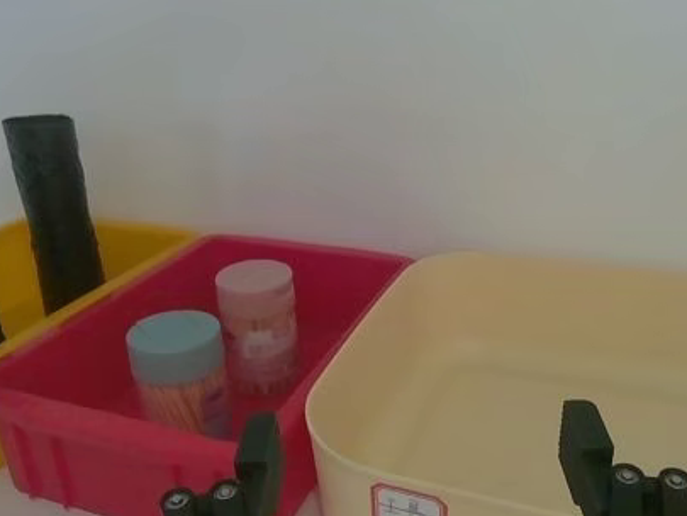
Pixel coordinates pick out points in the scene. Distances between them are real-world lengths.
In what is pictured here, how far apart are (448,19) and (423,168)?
0.103 metres

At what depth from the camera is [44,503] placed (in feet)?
1.190

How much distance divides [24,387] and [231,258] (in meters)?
0.190

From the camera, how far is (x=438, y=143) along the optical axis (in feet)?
1.546

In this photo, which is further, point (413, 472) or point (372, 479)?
point (413, 472)

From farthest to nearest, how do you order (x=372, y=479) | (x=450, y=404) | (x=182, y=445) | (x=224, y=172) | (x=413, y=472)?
(x=224, y=172) → (x=450, y=404) → (x=413, y=472) → (x=182, y=445) → (x=372, y=479)

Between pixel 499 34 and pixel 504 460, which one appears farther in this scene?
pixel 499 34

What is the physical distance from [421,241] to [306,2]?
0.616 feet

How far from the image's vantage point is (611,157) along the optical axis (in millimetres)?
428

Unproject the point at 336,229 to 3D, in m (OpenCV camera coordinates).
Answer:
(-0.005, -0.022, 0.526)

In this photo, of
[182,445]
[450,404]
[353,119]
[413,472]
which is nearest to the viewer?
[182,445]

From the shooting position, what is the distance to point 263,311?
0.416 meters

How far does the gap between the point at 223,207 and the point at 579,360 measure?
30.6 cm

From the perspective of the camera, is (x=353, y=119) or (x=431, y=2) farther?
(x=353, y=119)

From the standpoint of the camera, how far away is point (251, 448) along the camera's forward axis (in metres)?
0.158

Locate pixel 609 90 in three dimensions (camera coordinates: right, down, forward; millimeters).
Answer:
(169, -106, 414)

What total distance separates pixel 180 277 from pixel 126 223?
10.8cm

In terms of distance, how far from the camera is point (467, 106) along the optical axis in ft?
1.489

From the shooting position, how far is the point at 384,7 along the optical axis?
0.453 metres

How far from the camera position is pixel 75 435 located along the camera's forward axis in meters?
0.316

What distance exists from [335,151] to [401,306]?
13.8 centimetres

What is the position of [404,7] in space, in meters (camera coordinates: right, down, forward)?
(0.041, -0.167, 0.448)

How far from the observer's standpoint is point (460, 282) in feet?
1.548
